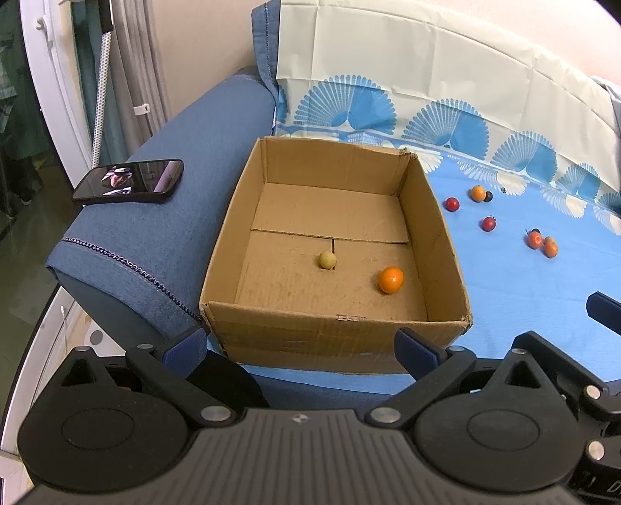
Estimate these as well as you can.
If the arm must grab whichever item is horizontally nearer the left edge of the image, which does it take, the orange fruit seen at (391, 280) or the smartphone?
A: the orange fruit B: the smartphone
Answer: B
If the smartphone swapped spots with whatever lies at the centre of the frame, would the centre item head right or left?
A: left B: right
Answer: A
